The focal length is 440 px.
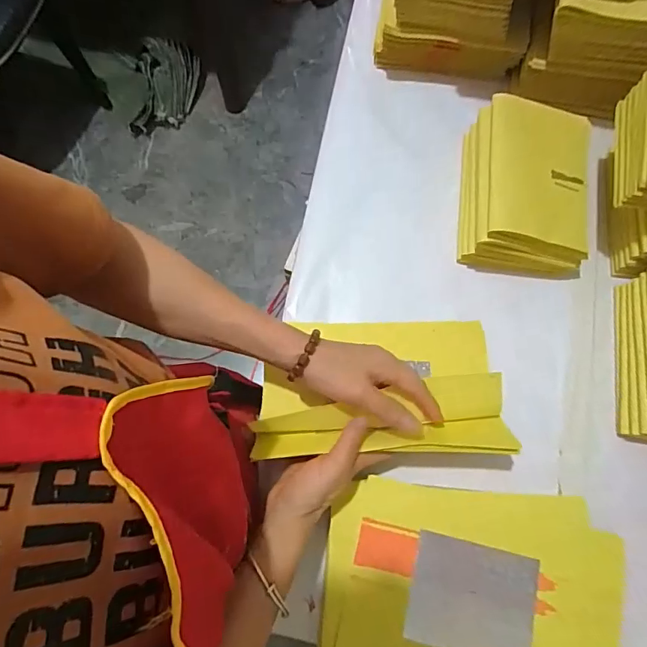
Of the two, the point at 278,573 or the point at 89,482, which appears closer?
the point at 89,482

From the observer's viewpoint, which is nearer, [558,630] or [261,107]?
[558,630]

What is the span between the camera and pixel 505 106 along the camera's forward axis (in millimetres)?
463

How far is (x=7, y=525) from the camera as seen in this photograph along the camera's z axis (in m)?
0.158

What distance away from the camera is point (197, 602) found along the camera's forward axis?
0.712 feet

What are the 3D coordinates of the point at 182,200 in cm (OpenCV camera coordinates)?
(-49.4, -43.3, 155.8)

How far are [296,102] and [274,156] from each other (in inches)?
9.62

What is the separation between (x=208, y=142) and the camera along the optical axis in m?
1.613

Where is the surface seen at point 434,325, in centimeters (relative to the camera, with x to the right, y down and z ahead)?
(11.7, 0.2, 47.1)

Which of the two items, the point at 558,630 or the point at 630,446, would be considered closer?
the point at 558,630

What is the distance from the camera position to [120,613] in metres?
0.190

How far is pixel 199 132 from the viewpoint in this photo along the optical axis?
5.309ft

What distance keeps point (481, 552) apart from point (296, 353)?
0.786 ft

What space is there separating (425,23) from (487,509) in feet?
1.654

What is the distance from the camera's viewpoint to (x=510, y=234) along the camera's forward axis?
0.427 m

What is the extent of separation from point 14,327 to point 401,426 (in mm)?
267

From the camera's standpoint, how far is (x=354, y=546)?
0.386 m

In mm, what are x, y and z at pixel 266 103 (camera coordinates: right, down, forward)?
(-213, -824, 1666)

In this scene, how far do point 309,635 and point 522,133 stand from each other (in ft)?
1.735

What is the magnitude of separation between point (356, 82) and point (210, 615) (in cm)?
57.6

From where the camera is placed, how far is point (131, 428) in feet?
0.655

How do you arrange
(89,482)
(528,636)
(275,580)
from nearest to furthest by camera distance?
1. (89,482)
2. (275,580)
3. (528,636)

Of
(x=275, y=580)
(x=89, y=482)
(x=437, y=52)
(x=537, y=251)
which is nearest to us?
(x=89, y=482)
